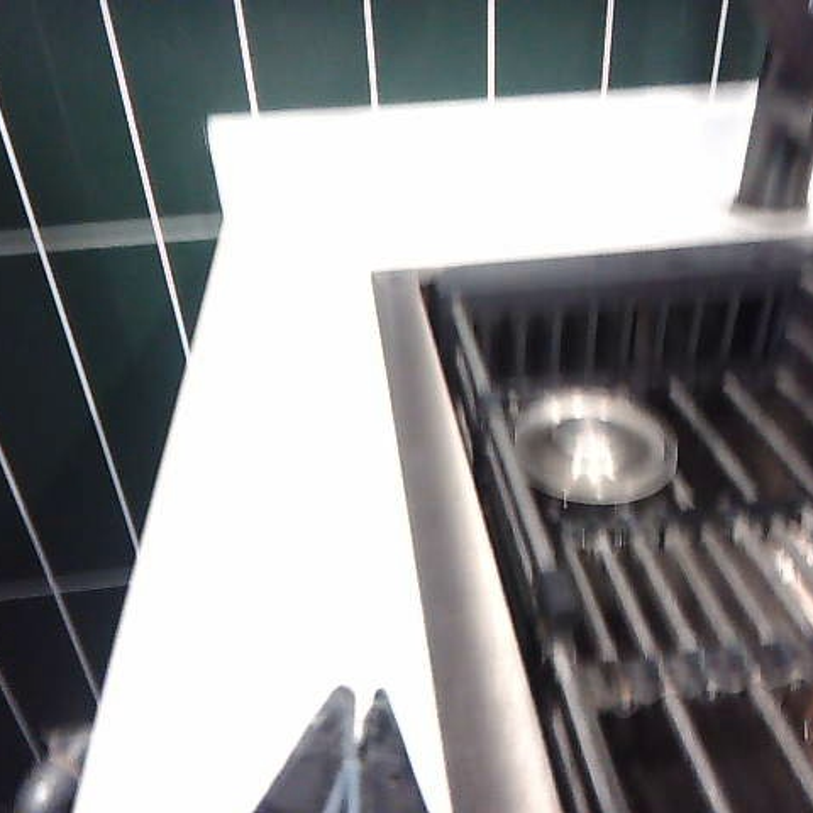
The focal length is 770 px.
### What distance is the round steel strainer lid located at (593, 447) from the camera at? (Unit: centimeters) Reply in plain English.
About 37.4 cm.

### The round steel strainer lid located at (593, 447), relative to the gripper: left side or right side? Reply in plain English.
The round steel strainer lid located at (593, 447)? right.

